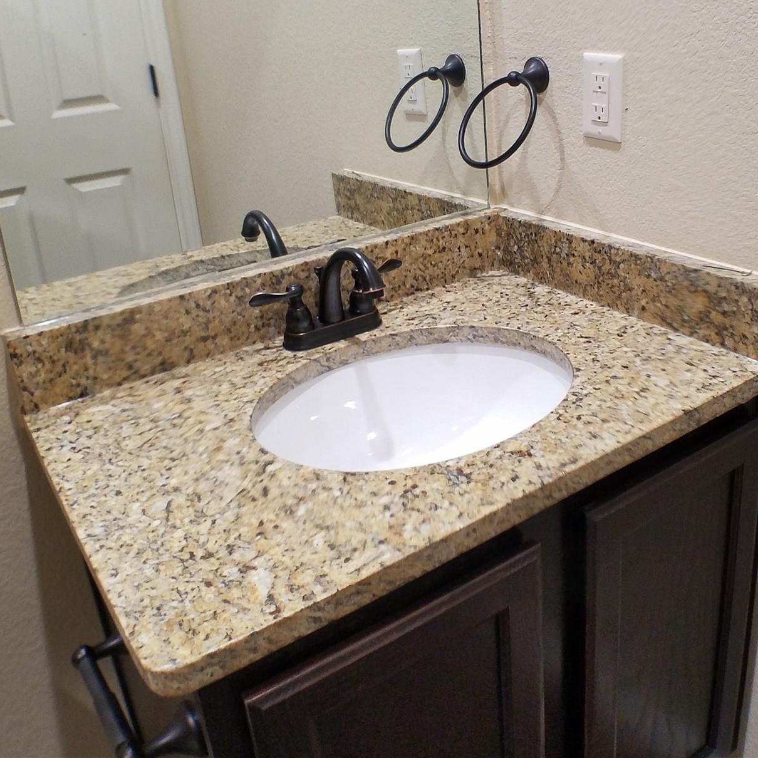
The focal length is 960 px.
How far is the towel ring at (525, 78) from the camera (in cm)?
141.7
